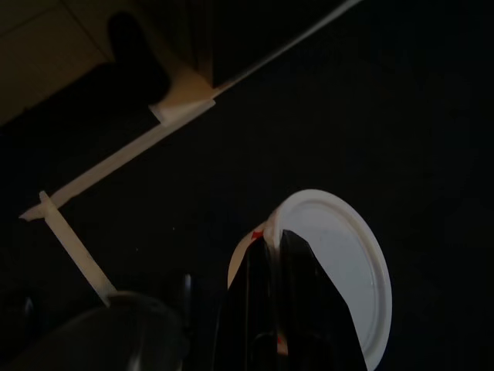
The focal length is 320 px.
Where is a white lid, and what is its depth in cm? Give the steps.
Position in the image: (343, 243)
Opposite edges: (288, 198), (390, 325)
Size in the image = √((390 - 288)² + (325 - 198)²) = 163 px
Physical size ≈ 7.1 cm
Distance from the camera = focal length · physical size / size in the image = 320 · 7.1 / 163 = 13.9 cm
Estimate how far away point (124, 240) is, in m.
0.639
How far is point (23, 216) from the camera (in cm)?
63.1
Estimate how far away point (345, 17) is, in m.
0.780
